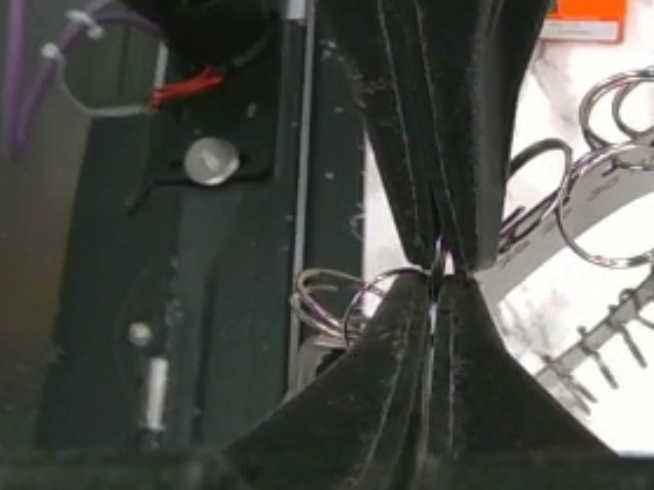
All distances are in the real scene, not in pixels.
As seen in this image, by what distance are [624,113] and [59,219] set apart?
1.042 feet

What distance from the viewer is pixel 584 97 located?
19.12 inches

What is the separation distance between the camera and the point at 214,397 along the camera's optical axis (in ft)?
1.556

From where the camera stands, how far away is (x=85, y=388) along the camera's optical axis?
19.35 inches

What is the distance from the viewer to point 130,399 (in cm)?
48.3

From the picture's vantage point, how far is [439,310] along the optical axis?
0.125 m

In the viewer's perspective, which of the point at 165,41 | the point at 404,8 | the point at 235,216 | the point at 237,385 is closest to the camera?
the point at 404,8

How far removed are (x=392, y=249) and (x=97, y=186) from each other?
0.574 feet

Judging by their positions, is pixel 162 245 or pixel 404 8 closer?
pixel 404 8

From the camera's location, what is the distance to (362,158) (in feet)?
1.691

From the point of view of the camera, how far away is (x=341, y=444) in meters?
0.082

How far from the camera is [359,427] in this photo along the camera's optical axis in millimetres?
87

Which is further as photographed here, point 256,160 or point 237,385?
point 256,160

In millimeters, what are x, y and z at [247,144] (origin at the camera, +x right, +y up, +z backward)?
(-43, 57, -526)

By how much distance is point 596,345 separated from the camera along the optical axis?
0.431 m

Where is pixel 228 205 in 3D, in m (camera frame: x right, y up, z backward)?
(-0.052, 0.022, -0.517)

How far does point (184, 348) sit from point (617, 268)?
0.222 m

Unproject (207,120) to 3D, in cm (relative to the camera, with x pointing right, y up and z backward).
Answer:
(-6.7, 7.1, -53.9)

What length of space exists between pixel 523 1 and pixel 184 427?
1.212 feet

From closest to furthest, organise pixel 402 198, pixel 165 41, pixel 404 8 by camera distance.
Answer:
pixel 404 8 → pixel 402 198 → pixel 165 41

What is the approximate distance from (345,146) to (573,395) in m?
0.188

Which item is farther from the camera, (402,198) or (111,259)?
(111,259)
